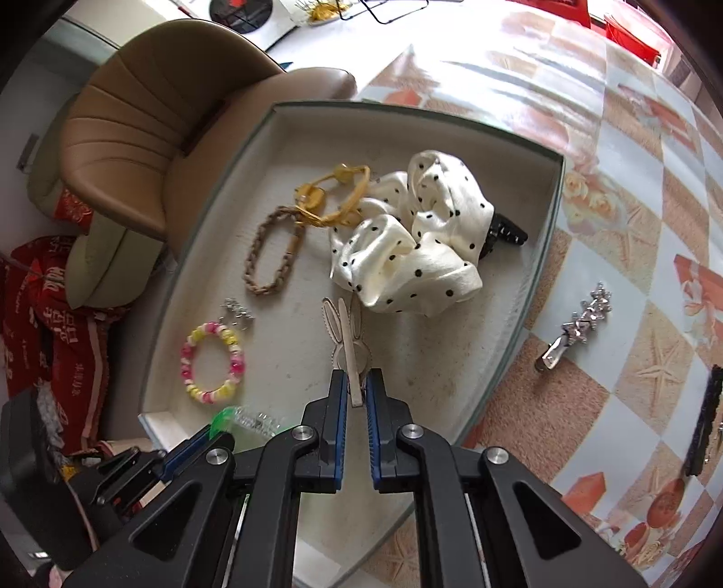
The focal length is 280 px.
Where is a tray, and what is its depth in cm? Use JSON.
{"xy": [443, 364], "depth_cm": 13.5}
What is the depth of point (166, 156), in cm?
53.2
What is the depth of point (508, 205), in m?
0.131
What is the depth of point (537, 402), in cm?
11.7
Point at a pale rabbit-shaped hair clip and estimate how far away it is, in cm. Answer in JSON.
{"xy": [342, 323], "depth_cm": 13.6}
